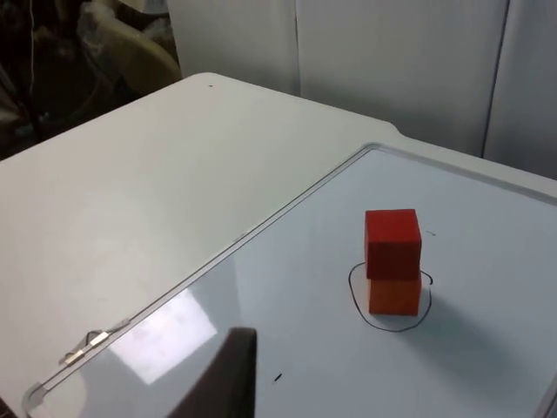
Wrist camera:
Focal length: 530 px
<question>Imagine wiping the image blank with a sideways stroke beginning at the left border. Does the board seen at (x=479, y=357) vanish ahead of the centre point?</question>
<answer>no</answer>
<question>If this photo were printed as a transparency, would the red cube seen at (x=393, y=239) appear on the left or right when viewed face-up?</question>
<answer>right</answer>
